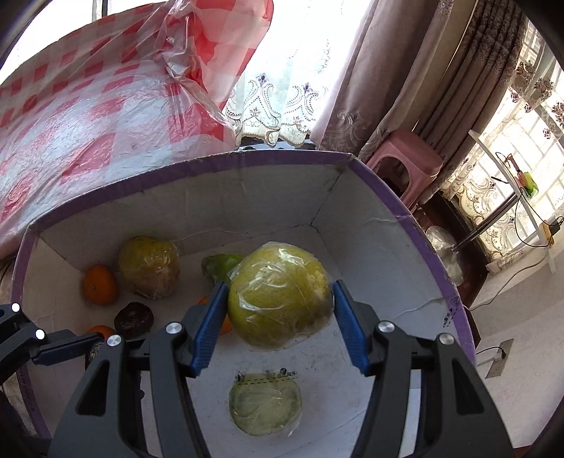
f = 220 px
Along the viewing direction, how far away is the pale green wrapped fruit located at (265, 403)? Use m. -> 0.13 m
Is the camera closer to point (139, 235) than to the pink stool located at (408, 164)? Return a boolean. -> true
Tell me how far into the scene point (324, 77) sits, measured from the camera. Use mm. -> 778 mm
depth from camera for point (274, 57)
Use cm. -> 70 cm
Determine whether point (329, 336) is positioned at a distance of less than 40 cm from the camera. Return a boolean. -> true
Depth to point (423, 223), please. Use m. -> 1.21 m
